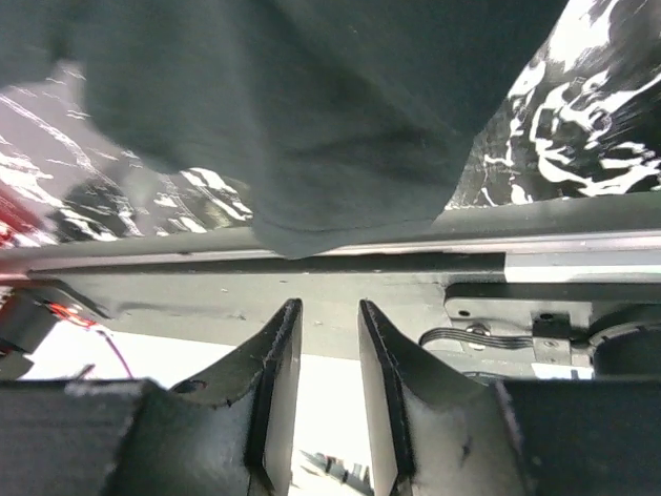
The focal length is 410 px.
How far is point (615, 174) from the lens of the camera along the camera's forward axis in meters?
0.142

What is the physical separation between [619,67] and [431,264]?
0.410 feet

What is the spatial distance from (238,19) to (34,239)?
0.352 m

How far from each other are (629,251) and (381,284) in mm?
122

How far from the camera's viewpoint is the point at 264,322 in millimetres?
342

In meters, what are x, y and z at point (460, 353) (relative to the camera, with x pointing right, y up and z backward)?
(0.085, -0.069, -0.267)

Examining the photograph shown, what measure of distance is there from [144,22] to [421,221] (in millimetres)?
131

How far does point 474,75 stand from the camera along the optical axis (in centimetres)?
11.4

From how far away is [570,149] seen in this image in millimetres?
140

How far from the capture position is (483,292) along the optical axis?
0.212m

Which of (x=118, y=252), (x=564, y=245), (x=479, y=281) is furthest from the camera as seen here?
(x=118, y=252)

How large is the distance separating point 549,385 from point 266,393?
0.163ft

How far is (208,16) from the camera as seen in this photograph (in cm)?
14.4

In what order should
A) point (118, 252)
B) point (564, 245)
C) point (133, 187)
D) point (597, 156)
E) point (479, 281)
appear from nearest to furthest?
point (597, 156) → point (564, 245) → point (479, 281) → point (133, 187) → point (118, 252)

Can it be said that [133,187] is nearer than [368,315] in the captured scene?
No

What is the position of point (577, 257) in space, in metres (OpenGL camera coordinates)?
(0.113, -0.005, -0.186)

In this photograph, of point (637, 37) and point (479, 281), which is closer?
point (637, 37)

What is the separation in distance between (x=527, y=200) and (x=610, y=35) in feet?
0.214

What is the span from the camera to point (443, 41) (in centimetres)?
11.0

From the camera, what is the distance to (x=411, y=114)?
0.137 meters

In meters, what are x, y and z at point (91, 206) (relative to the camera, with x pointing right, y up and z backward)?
(-0.167, 0.029, -0.287)

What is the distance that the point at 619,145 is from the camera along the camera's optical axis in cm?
13.4

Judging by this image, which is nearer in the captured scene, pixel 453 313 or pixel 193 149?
pixel 193 149
